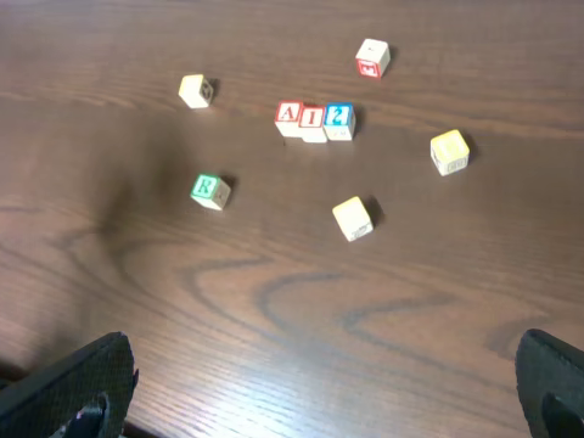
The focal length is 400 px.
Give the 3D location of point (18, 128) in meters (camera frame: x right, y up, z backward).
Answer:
(-0.446, 0.149, -0.673)

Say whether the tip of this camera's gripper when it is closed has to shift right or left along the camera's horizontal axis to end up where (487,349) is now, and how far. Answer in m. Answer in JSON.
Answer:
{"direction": "right", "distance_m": 0.167}

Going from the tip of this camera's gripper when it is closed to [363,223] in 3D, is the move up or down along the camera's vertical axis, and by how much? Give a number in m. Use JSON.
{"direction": "up", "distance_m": 0.030}

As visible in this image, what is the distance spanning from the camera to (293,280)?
1.386 ft

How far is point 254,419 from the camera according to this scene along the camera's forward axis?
385mm

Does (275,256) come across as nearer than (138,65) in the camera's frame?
Yes

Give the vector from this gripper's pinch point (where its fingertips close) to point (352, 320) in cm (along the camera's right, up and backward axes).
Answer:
(5.4, -6.6, -29.2)

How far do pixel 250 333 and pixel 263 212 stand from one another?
0.450 ft

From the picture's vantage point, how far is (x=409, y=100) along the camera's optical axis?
455 millimetres

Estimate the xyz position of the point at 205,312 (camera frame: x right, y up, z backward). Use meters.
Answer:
(-0.095, -0.103, -0.443)

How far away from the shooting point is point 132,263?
0.499m

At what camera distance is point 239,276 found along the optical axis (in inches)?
17.51

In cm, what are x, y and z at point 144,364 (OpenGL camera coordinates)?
(-16.2, -16.0, -44.5)

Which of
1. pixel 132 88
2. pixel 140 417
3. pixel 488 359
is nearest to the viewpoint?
pixel 488 359

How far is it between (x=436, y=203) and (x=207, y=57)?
1.318 ft

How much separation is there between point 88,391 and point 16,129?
0.741m

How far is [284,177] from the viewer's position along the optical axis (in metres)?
0.473

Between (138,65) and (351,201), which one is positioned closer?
(351,201)

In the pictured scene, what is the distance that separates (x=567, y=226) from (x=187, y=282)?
1.310 ft

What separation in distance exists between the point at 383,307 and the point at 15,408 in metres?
0.347

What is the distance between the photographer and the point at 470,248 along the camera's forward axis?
1.227 feet

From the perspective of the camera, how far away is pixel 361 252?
1.341 ft

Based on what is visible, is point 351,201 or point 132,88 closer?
point 351,201

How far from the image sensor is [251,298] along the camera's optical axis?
431 mm

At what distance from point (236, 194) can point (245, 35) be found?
25.8 cm

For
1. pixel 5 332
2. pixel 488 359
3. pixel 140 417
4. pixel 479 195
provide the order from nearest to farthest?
pixel 488 359 → pixel 479 195 → pixel 140 417 → pixel 5 332

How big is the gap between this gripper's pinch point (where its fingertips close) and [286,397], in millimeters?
319
